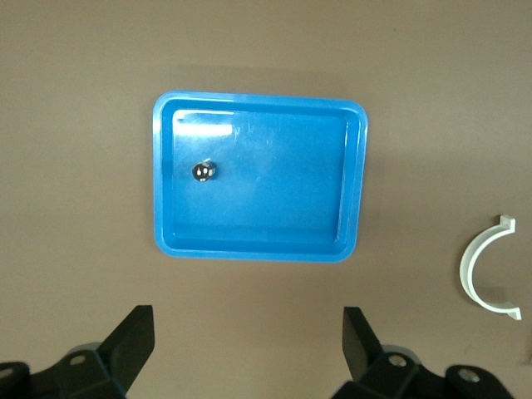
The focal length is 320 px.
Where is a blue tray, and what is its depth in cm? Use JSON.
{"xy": [276, 197], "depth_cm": 54.8}
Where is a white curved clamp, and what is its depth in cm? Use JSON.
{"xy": [504, 228], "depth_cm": 56.0}
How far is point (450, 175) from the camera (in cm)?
55.5
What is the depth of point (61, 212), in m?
0.54
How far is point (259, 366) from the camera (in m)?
0.61
